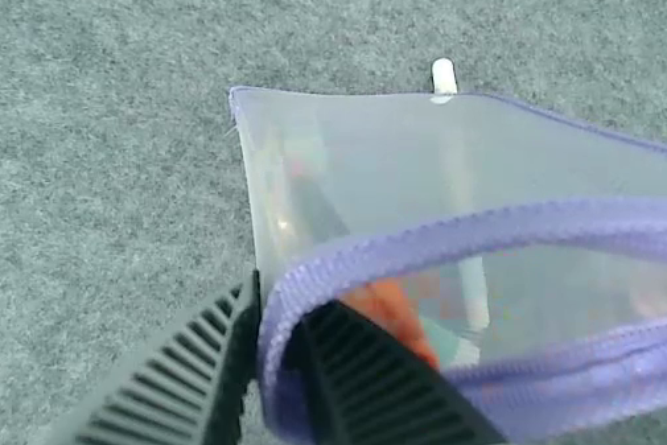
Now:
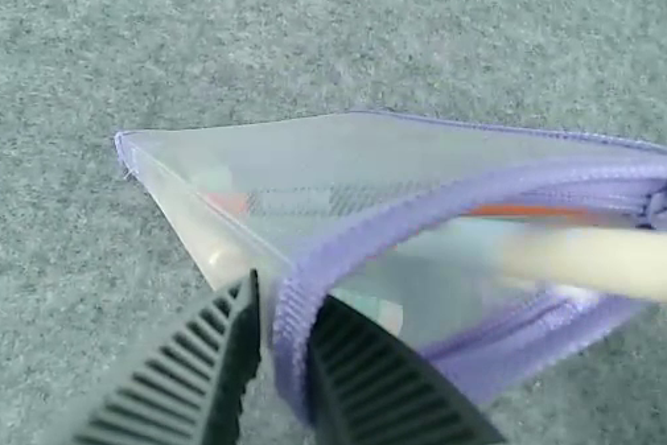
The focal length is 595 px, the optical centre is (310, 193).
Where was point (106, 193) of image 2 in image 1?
[209, 170]
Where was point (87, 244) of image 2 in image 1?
[182, 217]
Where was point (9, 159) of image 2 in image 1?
[125, 116]
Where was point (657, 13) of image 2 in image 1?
out of view
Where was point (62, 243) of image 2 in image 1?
[158, 210]
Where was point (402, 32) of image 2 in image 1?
[530, 67]
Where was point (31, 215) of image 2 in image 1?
[134, 176]
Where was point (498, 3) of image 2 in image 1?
[635, 57]
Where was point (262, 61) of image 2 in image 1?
[385, 69]
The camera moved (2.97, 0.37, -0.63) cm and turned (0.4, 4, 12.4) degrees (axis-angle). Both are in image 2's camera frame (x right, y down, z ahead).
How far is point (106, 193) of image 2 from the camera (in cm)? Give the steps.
Match in image 1: (209, 170)
Lens distortion: small
Without the rotation = (209, 170) rotated by (-0.4, -4, -12.4) degrees = (164, 201)
Shift in x = 164 - 106 = 58 px
Pixels from centre = 164 - 310 = -146 px
Depth = (focal length * move right - pixels from centre * move ahead) / shift = (595 * 2.97 - (-146) * (-0.63)) / 58 = (1767.15 - 91.98) / 58 = 1675.17 / 58 = 28.9 cm
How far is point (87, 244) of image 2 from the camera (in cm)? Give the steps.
Match in image 1: (182, 217)
Lens distortion: small
Without the rotation = (182, 217) rotated by (-0.4, -4, -12.4) degrees = (147, 254)
Shift in x = 147 - 87 = 60 px
Pixels from centre = 147 - 310 = -163 px
Depth = (focal length * move right - pixels from centre * move ahead) / shift = (595 * 2.97 - (-163) * (-0.63)) / 60 = (1767.15 - 102.69) / 60 = 1664.46 / 60 = 27.7 cm
